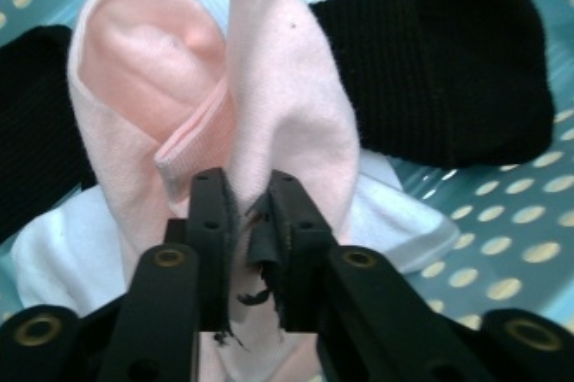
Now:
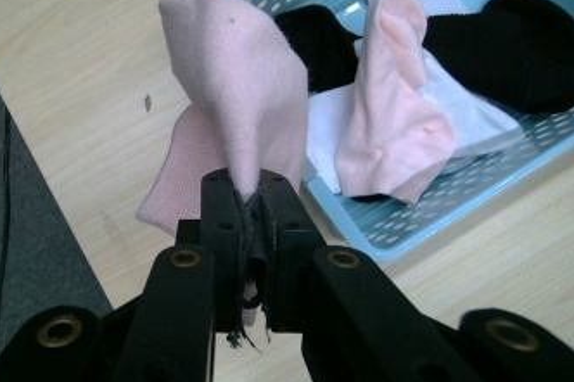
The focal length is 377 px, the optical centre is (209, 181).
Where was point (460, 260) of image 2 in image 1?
out of view
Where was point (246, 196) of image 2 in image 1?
moved
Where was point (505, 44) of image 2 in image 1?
[394, 53]
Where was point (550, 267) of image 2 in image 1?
out of view
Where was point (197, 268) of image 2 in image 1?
on the gripper
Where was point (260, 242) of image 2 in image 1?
on the gripper
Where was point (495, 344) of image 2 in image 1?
on the gripper
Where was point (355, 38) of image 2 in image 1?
hidden
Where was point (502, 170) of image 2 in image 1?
hidden
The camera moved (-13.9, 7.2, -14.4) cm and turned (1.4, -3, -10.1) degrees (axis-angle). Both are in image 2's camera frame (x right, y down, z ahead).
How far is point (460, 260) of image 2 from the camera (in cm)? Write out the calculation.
In image 1: out of view, so can't triangulate
Depth by eye ≈ 30.5 cm
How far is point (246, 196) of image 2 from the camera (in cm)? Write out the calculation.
In image 1: it moved, so can't triangulate
Depth by eye ≈ 11.4 cm
